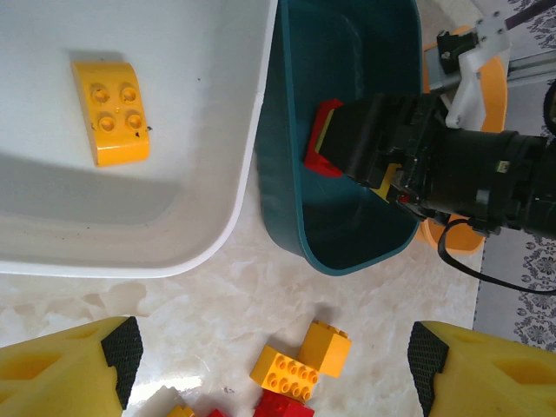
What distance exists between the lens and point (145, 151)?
0.718ft

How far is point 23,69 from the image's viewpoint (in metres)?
0.190

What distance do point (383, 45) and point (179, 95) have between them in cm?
21.0

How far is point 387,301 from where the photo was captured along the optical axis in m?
0.426

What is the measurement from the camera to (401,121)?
220 mm

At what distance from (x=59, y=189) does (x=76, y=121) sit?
0.043 meters

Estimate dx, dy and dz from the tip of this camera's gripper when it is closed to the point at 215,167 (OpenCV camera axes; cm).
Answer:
(-3.9, -6.4, 14.0)

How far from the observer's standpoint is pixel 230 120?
22.8 cm

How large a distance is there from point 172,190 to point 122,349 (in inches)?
6.83

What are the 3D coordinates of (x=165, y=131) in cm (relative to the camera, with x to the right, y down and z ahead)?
(-7.5, -5.6, 24.1)

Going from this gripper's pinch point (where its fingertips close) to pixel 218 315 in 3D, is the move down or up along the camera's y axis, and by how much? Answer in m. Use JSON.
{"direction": "down", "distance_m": 0.052}

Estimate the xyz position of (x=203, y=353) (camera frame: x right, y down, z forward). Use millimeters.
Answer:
(-56, 115, 276)

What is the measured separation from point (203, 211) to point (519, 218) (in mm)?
190

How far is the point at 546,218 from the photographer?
0.181m

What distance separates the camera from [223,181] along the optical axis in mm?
224

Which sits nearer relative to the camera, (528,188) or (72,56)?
(528,188)

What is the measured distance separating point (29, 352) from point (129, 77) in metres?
0.182

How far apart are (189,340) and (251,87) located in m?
0.194

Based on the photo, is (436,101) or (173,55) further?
(173,55)

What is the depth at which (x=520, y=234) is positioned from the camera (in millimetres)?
618

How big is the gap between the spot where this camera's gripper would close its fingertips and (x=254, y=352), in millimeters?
233

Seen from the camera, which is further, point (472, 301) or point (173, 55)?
point (472, 301)

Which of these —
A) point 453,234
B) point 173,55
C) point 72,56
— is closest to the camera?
point 72,56

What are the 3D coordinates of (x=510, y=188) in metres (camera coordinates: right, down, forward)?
(0.133, -0.013, 0.188)

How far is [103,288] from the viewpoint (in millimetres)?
227

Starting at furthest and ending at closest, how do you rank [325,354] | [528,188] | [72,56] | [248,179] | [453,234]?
[453,234], [325,354], [248,179], [72,56], [528,188]

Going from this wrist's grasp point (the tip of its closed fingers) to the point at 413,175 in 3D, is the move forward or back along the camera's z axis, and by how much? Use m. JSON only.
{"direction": "forward", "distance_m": 0.115}
